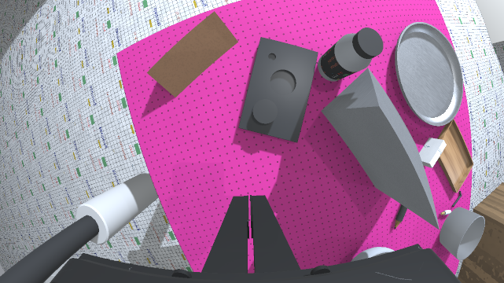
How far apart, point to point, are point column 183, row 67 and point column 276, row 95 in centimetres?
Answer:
13.5
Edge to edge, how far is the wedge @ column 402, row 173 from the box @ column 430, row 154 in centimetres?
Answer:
1.7
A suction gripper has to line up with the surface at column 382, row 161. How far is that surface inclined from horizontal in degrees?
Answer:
90
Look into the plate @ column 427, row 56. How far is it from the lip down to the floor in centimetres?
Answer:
1.7
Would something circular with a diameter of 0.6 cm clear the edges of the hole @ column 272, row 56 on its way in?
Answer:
Yes
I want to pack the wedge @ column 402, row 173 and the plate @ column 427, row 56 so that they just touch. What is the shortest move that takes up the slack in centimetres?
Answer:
2.2
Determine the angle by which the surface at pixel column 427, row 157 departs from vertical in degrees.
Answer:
0
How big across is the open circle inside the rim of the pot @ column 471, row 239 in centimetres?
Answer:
10.2
